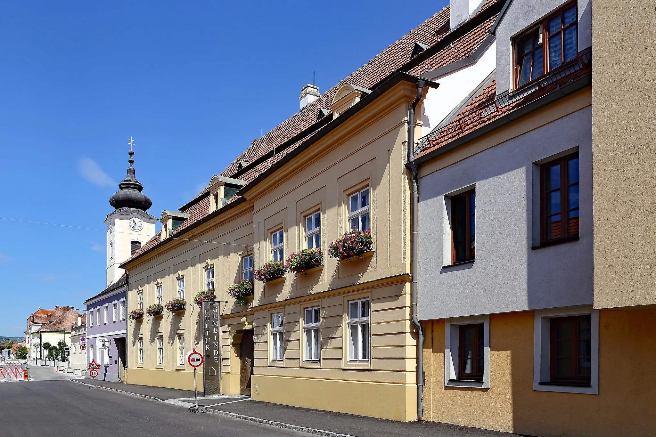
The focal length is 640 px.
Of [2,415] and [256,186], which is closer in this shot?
[2,415]

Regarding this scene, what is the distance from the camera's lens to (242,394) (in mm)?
24516

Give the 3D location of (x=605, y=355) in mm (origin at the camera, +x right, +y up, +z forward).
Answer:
(4189, -2076, 9633)

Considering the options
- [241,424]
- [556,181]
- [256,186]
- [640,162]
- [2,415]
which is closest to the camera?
[640,162]

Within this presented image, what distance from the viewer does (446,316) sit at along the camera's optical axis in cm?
1304

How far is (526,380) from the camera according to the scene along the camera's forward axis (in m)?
11.0

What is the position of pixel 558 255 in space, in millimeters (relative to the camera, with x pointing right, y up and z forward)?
(3804, -607, 10508)

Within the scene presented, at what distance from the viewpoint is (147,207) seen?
6341 cm

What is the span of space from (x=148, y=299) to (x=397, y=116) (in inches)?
985

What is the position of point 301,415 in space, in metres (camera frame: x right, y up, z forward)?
(-0.65, -4.92, 15.92)

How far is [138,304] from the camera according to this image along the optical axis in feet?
125

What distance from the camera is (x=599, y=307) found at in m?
8.95

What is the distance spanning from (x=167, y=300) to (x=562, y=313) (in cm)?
2548

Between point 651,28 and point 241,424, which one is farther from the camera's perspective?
point 241,424

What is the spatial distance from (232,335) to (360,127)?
11.9m

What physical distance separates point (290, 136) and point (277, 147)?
2.32 ft

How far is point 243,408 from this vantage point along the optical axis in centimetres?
1886

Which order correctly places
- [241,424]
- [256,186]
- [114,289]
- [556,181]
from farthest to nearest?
[114,289]
[256,186]
[241,424]
[556,181]

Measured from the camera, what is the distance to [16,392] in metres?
31.6

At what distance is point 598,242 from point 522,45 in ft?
16.7

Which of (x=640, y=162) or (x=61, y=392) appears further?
(x=61, y=392)

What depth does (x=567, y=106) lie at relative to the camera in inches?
417

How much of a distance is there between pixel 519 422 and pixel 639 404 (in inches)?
95.7
